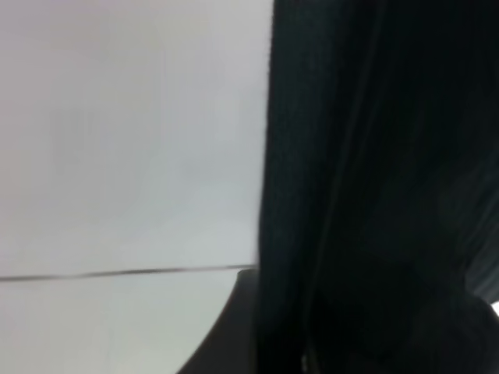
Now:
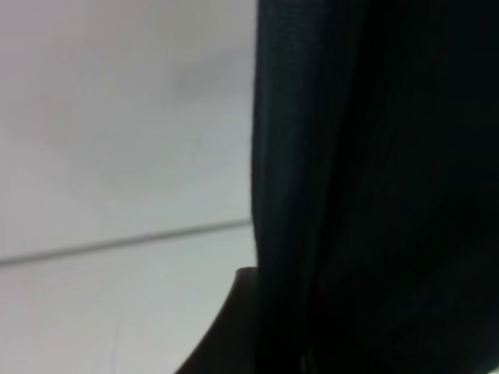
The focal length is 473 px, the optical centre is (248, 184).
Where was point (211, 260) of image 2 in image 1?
[171, 296]
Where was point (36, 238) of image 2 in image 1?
[69, 262]
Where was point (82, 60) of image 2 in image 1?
[106, 158]
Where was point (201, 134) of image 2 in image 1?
[165, 203]
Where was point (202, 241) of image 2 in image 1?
[165, 279]
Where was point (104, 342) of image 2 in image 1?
[98, 351]
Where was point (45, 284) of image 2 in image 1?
[69, 295]
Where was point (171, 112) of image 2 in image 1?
[149, 189]
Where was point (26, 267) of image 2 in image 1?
[60, 282]
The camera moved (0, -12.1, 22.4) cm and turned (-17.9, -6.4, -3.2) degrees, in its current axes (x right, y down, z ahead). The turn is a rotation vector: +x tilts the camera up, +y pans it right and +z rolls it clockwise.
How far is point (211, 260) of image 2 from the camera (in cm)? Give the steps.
In image 1: (171, 296)
Lens distortion: small
Corrected for the turn = (171, 296) rotated by (17.9, 6.4, 3.2) degrees = (224, 143)
Parallax in y = 143 - 260 = -117 px
Pixels from centre = 143 - 184 = -41 px
Depth = (focal length · move down - pixels from centre · move ahead) / parallax = (473 · (-12.1) - (-41) · 22.4) / (-117) = (-5723.3 - (-918.4)) / (-117) = -4804.9 / (-117) = 41.1 cm
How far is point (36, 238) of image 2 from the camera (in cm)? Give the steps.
In image 1: (69, 262)
Lens distortion: small
Corrected for the turn = (69, 262) rotated by (17.9, 6.4, 3.2) degrees = (128, 104)
Parallax in y = 104 - 238 = -134 px
Pixels from centre = 104 - 184 = -80 px
Depth = (focal length · move down - pixels from centre · move ahead) / parallax = (473 · (-12.1) - (-80) · 22.4) / (-134) = (-5723.3 - (-1792)) / (-134) = -3931.3 / (-134) = 29.3 cm
